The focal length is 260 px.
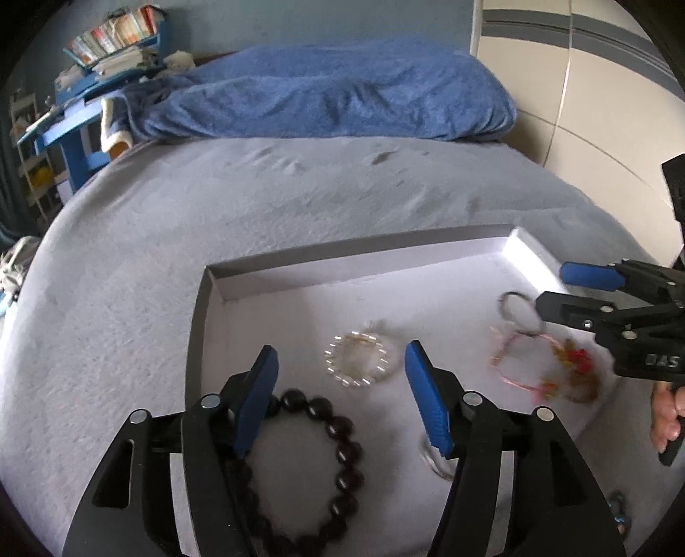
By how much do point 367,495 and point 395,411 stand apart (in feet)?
0.172

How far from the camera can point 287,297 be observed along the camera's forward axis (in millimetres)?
192

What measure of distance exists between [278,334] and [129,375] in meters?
0.119

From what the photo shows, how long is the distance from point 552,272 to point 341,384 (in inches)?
8.47

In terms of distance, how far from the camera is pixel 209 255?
0.758ft

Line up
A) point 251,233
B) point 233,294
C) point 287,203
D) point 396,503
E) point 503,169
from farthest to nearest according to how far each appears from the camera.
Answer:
point 503,169 → point 287,203 → point 251,233 → point 233,294 → point 396,503

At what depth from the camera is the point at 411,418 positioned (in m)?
0.133

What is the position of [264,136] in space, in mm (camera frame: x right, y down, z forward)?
(-216, -406, 626)

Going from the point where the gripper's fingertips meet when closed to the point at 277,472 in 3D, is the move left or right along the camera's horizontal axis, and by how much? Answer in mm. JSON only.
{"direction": "left", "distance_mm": 33}

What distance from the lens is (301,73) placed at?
66.4 centimetres

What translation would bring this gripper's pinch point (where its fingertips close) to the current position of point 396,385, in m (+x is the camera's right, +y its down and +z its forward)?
(0.033, 0.026, 0.018)

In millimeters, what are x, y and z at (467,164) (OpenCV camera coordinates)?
(278, -265, 498)

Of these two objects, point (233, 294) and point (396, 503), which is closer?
point (396, 503)

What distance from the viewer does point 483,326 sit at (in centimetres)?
18.1

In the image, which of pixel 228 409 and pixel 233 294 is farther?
pixel 233 294

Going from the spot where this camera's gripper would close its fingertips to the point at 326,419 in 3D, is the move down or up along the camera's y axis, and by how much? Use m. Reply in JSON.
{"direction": "down", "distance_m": 0.036}

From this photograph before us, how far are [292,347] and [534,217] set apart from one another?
1.389 feet

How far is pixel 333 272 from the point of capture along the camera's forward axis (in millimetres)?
198

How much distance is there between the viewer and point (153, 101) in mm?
504

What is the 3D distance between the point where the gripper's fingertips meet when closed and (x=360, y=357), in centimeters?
3.5

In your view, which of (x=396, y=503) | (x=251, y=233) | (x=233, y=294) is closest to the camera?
(x=396, y=503)

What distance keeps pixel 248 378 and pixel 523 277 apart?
25.7 cm

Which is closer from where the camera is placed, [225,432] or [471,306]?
[225,432]

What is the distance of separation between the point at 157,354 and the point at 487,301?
0.859 feet

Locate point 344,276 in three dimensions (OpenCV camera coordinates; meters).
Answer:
(0.001, -0.006, 0.204)

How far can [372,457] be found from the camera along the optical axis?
11.7cm

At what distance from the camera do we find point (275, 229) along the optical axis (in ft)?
0.874
